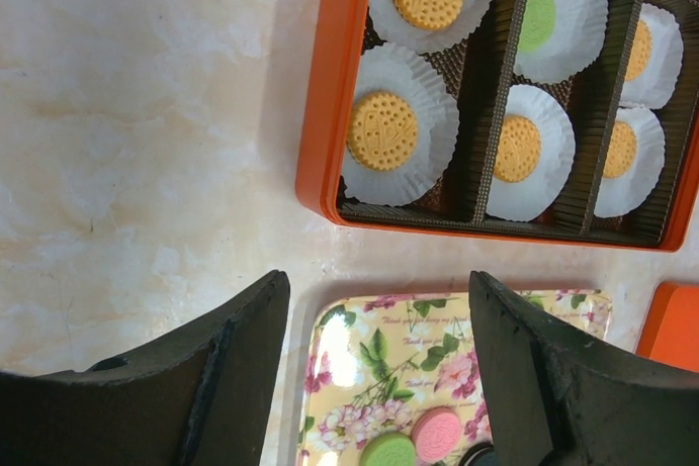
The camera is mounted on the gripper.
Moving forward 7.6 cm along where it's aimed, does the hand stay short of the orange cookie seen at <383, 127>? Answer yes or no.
Yes.
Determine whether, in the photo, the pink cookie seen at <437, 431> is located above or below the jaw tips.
The pink cookie seen at <437, 431> appears below the jaw tips in the photo.
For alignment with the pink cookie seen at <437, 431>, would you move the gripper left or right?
That's right.
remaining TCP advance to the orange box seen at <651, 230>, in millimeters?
About 160 mm.
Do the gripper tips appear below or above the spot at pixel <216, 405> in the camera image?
In the camera image, the gripper tips are above the spot at pixel <216, 405>.
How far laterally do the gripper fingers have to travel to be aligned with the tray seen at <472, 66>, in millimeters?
Maybe 62 mm to the right.
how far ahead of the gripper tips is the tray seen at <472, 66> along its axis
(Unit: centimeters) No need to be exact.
About 18 cm along the axis.
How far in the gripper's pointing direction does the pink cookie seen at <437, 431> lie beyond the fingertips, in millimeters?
Approx. 16 mm.
